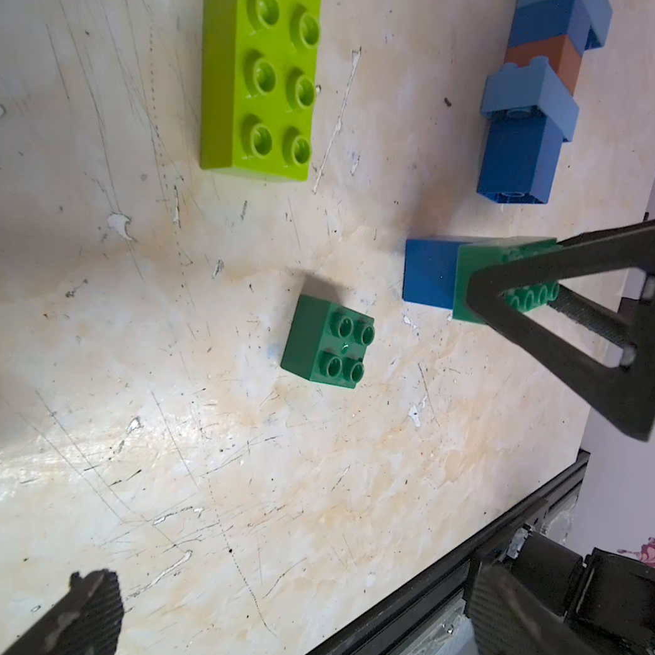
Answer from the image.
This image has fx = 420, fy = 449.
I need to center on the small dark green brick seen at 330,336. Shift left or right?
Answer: right
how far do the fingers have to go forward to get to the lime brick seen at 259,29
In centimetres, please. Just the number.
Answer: 8.3
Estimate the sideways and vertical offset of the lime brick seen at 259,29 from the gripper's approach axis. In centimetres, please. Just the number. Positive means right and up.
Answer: (-0.9, 11.2)
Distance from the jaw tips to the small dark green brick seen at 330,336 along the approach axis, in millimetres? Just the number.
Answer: 96
